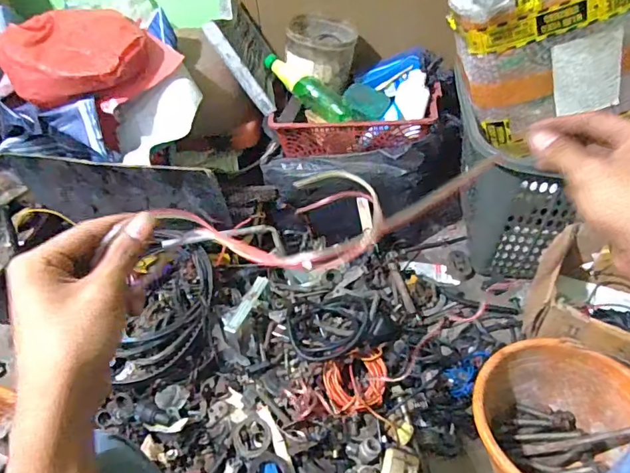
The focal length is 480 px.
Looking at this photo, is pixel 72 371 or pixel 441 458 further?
pixel 441 458

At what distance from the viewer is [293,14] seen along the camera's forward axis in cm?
101.4

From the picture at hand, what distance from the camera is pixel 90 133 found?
0.784 metres

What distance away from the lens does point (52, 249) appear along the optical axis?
11.98 inches

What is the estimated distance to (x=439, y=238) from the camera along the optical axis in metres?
1.117

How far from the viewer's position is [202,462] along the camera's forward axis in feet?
2.484

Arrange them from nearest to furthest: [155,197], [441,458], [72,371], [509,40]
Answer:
[72,371] → [509,40] → [441,458] → [155,197]

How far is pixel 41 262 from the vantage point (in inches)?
11.70

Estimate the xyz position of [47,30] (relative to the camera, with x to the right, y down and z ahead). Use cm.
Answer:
(-45.3, -35.0, 80.7)

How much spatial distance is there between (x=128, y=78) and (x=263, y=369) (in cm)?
56.9

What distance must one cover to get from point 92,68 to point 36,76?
85 mm

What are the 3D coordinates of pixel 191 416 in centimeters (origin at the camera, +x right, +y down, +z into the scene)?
(-20.4, 29.8, 78.6)

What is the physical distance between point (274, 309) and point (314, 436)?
23.9cm

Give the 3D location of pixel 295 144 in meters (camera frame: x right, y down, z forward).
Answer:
(-0.040, -0.187, 0.969)

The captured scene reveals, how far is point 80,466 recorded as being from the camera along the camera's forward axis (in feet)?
0.888

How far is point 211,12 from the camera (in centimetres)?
99.0

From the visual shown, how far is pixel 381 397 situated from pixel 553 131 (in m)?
0.551

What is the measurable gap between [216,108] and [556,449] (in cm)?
84.8

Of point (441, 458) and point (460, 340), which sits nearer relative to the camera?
point (441, 458)

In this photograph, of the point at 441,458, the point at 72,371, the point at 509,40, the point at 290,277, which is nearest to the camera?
the point at 72,371

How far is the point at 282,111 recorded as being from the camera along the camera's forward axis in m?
0.985

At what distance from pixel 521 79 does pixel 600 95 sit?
13.4cm
